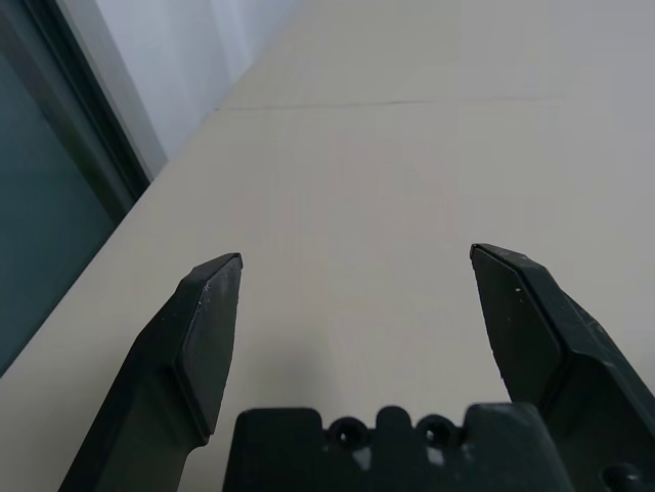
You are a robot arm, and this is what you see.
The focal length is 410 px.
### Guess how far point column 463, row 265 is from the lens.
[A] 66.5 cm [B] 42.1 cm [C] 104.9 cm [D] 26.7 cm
[D] 26.7 cm

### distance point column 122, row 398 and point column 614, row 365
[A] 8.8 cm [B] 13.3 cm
[A] 8.8 cm

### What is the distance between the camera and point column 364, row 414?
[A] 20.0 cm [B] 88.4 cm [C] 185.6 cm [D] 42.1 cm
[A] 20.0 cm

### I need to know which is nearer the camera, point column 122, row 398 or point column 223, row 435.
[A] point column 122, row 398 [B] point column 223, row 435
[A] point column 122, row 398

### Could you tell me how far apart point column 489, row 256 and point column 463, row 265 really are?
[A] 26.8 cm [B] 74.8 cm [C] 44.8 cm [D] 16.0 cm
[D] 16.0 cm

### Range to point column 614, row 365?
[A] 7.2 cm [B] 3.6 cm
[A] 7.2 cm

